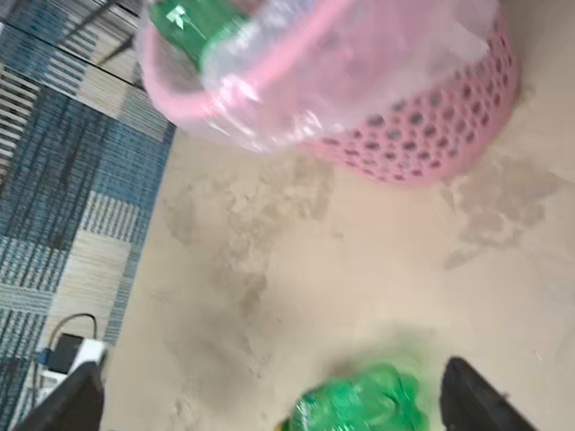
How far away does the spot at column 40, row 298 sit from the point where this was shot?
Approx. 70.2cm
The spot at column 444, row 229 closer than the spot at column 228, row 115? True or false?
False
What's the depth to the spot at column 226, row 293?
Approx. 56.6cm
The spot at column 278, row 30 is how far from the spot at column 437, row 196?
Approx. 27.0cm
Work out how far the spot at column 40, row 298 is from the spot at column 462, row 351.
Approx. 66.6cm
